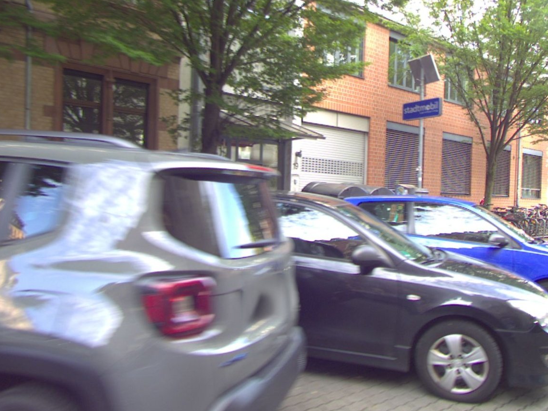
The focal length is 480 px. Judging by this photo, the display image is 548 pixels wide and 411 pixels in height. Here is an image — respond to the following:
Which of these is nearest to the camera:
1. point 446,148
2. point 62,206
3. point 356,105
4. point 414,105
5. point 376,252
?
point 62,206

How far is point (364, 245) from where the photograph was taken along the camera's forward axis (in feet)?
11.5

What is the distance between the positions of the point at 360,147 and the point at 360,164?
62cm

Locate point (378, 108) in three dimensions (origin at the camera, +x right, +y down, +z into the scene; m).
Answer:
(3.76, -3.35, 16.83)

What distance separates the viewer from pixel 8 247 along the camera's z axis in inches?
77.4

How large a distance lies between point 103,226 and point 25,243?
340mm

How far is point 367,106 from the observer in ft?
54.0

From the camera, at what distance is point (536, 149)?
24.4 metres

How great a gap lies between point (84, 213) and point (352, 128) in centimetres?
1503

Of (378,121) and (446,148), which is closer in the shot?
(378,121)

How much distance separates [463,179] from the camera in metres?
20.5

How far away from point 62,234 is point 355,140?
15.2 meters

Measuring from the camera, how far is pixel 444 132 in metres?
19.3

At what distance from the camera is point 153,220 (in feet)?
6.06

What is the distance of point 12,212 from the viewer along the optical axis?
201 centimetres

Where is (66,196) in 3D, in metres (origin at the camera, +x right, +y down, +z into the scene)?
(-0.82, -0.04, 1.93)

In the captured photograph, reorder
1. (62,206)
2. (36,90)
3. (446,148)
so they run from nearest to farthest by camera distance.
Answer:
1. (62,206)
2. (36,90)
3. (446,148)

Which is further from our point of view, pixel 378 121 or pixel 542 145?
pixel 542 145

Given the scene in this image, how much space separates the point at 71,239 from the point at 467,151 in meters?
21.0

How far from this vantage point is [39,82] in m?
10.2

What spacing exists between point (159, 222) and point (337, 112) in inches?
568

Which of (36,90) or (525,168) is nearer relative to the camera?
(36,90)

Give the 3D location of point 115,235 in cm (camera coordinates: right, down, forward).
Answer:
(-61, 11, 186)
